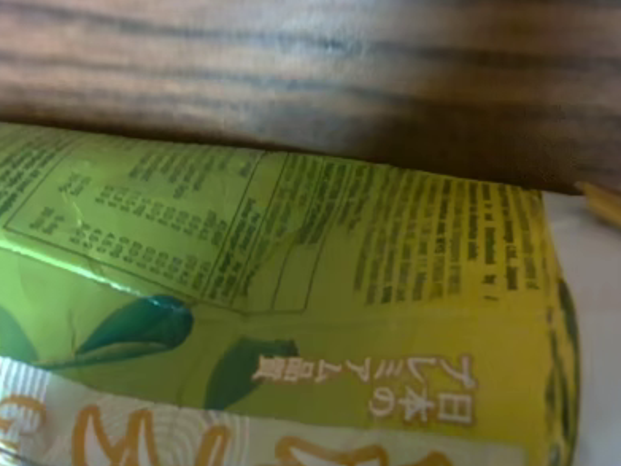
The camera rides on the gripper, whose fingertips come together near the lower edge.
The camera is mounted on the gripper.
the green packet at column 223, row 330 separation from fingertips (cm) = 4
